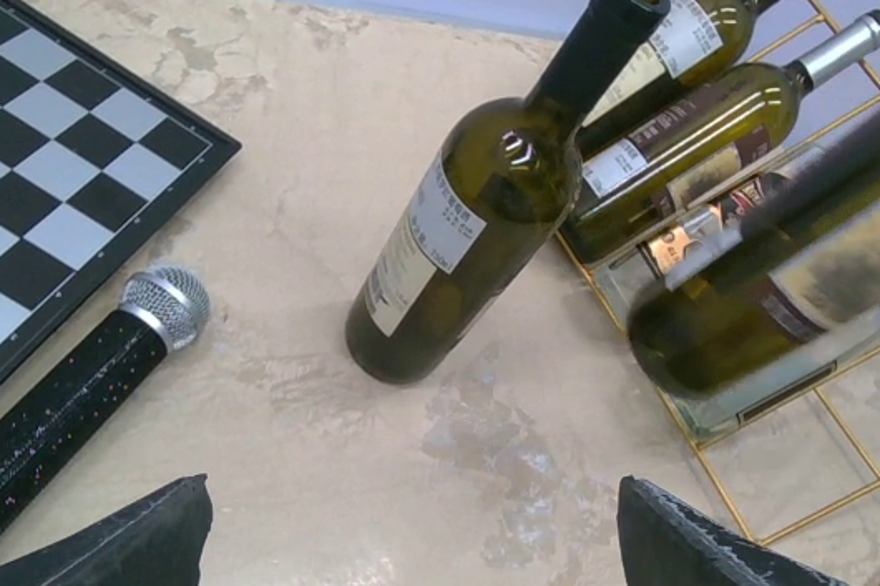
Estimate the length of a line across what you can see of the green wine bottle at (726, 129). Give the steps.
True size ≈ 6.9 cm
Edges: (700, 89), (749, 163)
Apparent size = √((749 − 700)² + (163 − 89)²) = 89 px
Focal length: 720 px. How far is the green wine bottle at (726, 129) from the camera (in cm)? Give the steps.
Distance from the camera = focal length × true size / apparent size = 720 × 6.9 / 89 = 55.8 cm
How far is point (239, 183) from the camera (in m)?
0.522
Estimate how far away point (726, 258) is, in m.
0.362
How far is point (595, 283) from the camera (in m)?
0.603
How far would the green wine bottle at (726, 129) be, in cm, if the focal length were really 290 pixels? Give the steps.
Distance from the camera = focal length × true size / apparent size = 290 × 6.9 / 89 = 22.5 cm
